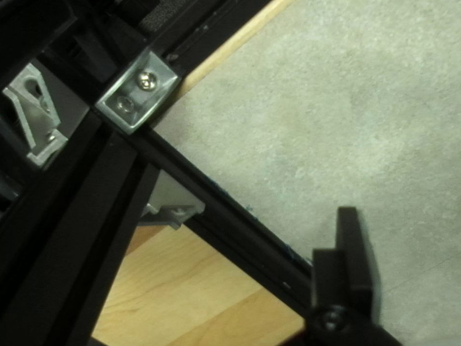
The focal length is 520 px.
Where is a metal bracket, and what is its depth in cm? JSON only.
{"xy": [145, 83], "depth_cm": 23.0}
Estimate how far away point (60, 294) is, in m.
0.16
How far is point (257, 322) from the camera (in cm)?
34.1
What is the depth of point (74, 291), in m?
0.17
